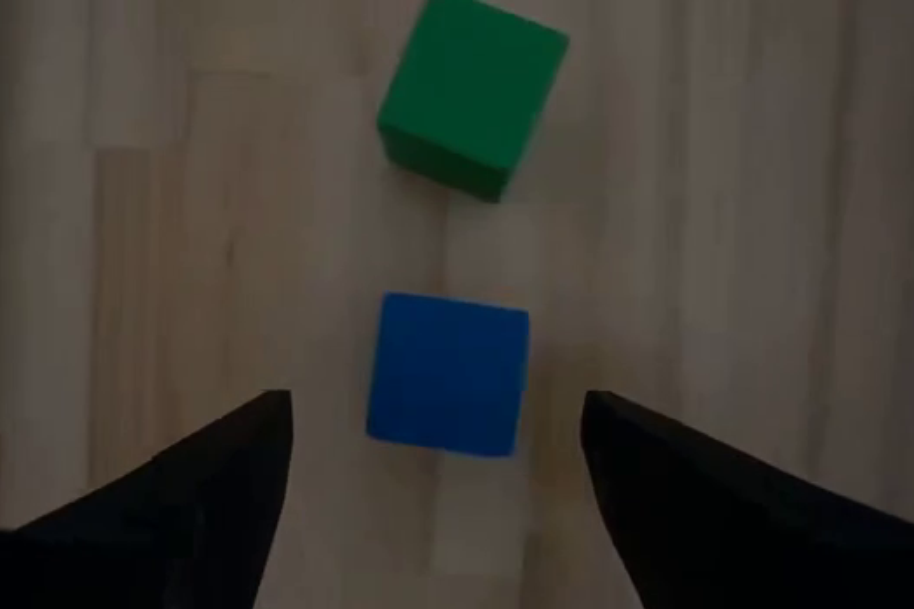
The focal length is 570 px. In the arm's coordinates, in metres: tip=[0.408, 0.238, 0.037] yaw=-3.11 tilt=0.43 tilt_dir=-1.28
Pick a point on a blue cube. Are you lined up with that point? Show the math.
Blue cube: at (449, 372)
Where the gripper would land: (445, 418)
Error right in the picture ≈ 0.000 m
Error up in the picture ≈ 0.009 m
Picture right, in the arm's axes = (cos(yaw), sin(yaw)) = (cos(-3.11), sin(-3.11)) = (-1.000, -0.032)
Picture up, in the arm's axes = (-sin(yaw), cos(yaw)) = (0.032, -1.000)
Move = error right × picture right + error up × picture up = 0.000 × (-1.000, -0.032) + 0.009 × (0.032, -1.000) = (0.000, -0.009) m
New position = tip + move = (0.408, 0.238) + (0.000, -0.009) = (0.408, 0.229) m
Length of the move = √(0.000² + (-0.009)²) = 0.009 m
Lined up (within 0.02 m)? 0.009 < 0.02, so yes
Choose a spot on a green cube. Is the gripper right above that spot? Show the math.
Green cube: at (471, 93)
Where the gripper would land: (445, 418)
Error right in the picture ≈ 0.006 m
Error up in the picture ≈ 0.064 m
Picture right, in the arm's axes = (cos(yaw), sin(yaw)) = (cos(-3.11), sin(-3.11)) = (-1.000, -0.032)
Picture up, in the arm's axes = (-sin(yaw), cos(yaw)) = (0.032, -1.000)
Move = error right × picture right + error up × picture up = 0.006 × (-1.000, -0.032) + 0.064 × (0.032, -1.000) = (-0.004, -0.064) m
New position = tip + move = (0.408, 0.238) + (-0.004, -0.064) = (0.404, 0.174) m
Length of the move = √((-0.004)² + (-0.064)²) = 0.064 m
Lined up (within 0.02 m)? 0.064 ≥ 0.02, so no
